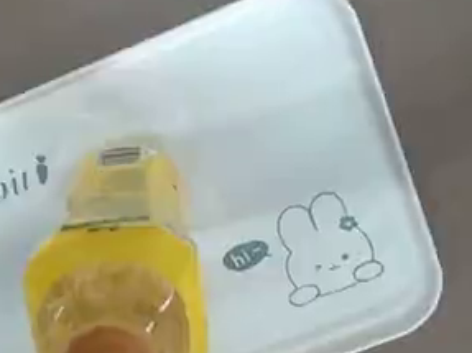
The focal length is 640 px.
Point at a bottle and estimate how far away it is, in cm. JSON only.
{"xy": [112, 288], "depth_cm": 19.1}
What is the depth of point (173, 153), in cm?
36.8
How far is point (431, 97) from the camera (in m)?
0.361
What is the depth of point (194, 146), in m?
0.368
